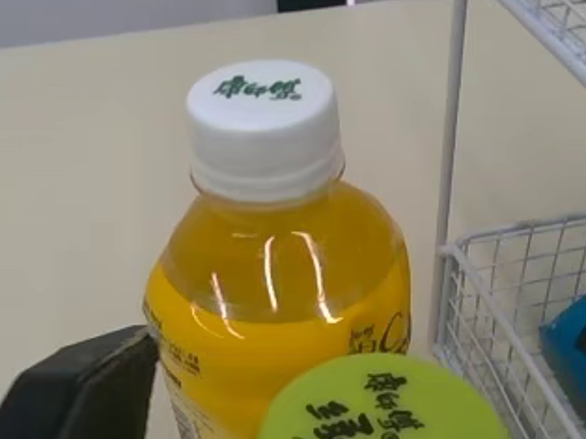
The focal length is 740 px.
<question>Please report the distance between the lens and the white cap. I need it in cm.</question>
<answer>13.3</answer>
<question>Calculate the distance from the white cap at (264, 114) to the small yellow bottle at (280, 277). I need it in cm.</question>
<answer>3.2</answer>
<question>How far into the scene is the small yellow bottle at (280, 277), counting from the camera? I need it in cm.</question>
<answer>14.6</answer>
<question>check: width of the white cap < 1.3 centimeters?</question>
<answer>No.</answer>
